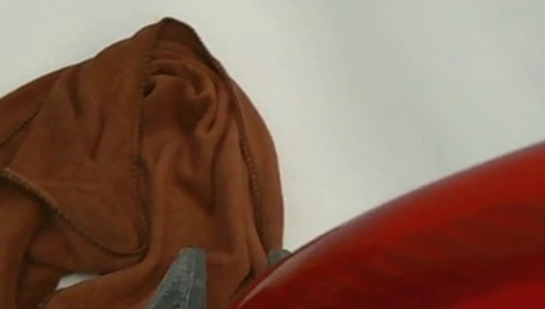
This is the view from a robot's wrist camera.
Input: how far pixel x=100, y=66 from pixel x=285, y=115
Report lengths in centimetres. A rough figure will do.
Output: 15cm.
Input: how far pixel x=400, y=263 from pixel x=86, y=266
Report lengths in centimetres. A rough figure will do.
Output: 35cm.
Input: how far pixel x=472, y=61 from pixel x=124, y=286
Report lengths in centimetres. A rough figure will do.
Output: 41cm.
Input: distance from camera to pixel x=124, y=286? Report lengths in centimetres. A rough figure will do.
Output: 38cm.
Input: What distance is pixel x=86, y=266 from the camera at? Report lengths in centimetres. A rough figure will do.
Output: 38cm.
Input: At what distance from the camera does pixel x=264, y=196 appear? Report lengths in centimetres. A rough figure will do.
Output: 45cm.
